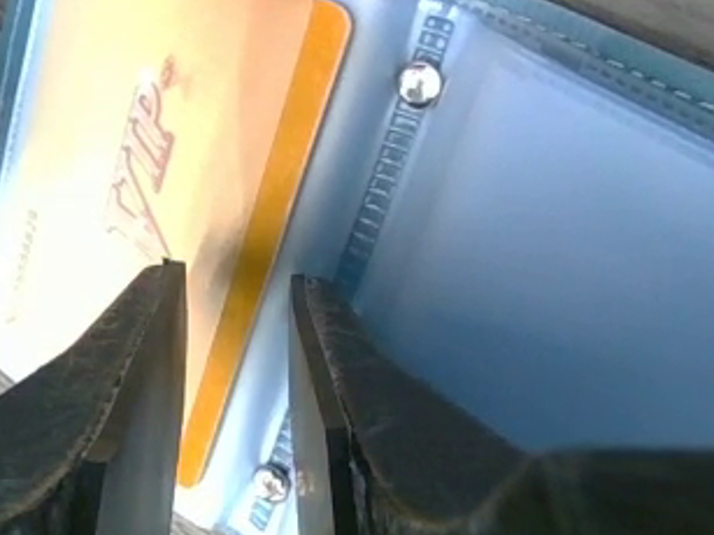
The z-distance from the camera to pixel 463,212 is 5 inches.
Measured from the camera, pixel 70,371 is 4 inches away.
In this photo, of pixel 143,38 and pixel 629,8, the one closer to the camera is pixel 629,8.
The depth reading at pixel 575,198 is 5 inches.
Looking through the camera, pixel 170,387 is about 6 inches away.
